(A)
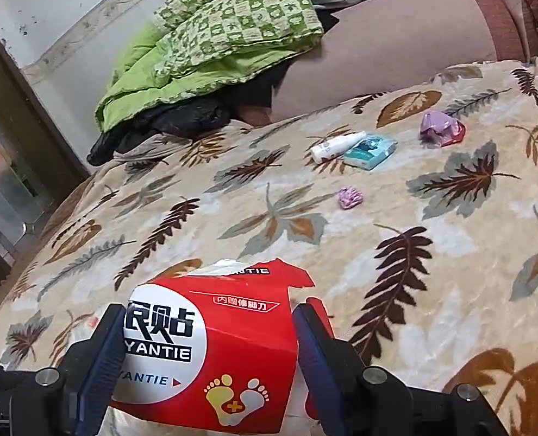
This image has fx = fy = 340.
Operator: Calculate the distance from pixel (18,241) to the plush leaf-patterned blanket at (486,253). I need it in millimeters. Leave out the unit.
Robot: 1381
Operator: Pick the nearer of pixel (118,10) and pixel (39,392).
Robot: pixel (39,392)
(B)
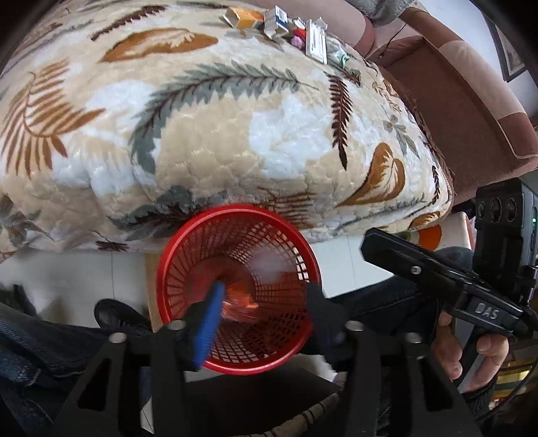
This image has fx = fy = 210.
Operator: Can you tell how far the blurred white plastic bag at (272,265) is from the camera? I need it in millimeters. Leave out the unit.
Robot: 338
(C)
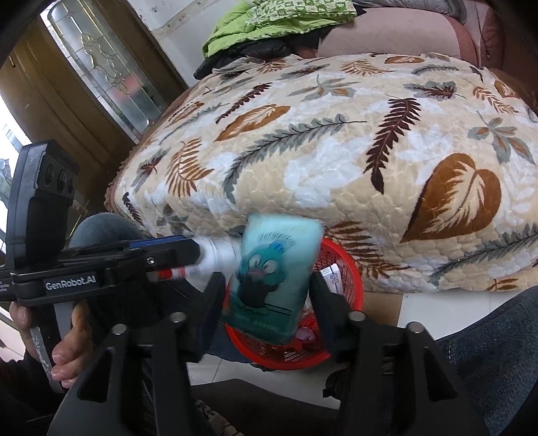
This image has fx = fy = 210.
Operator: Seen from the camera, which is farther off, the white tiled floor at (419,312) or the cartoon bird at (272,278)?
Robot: white tiled floor
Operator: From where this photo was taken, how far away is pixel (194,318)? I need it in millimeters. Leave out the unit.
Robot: 77
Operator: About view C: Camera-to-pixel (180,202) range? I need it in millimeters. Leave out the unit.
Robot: 390
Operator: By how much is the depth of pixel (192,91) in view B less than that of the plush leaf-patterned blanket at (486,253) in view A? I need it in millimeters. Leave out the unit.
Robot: 129
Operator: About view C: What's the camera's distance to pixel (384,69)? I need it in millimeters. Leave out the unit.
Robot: 369
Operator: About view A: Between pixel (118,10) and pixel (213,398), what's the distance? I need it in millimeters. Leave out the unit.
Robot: 1300
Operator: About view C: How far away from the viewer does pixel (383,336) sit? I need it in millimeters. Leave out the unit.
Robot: 64
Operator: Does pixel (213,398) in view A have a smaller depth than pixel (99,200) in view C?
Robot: Yes
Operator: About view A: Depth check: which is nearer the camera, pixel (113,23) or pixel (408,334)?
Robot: pixel (408,334)
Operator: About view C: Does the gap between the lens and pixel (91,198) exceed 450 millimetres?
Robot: Yes
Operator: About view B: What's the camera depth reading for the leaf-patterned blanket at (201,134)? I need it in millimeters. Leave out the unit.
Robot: 156
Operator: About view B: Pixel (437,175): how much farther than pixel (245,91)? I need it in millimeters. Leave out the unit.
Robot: 243
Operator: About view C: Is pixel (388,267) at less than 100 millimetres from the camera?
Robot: No
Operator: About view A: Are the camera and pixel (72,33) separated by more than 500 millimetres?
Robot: Yes
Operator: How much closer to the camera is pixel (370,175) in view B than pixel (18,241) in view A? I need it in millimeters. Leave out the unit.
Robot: 755
